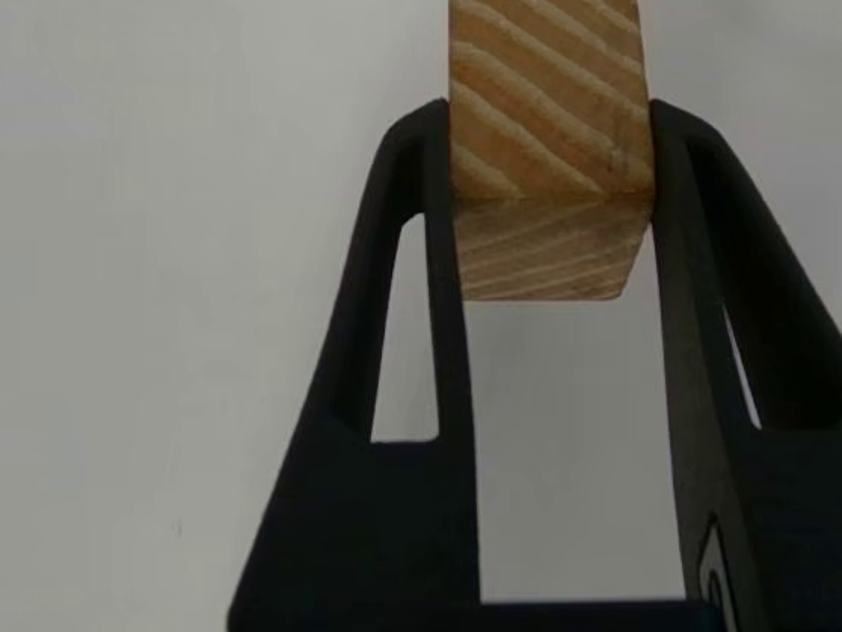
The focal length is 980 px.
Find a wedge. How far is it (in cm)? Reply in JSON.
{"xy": [546, 74], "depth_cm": 12.1}
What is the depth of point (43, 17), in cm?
27.6
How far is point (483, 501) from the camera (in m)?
0.300
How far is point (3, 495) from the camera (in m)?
0.303
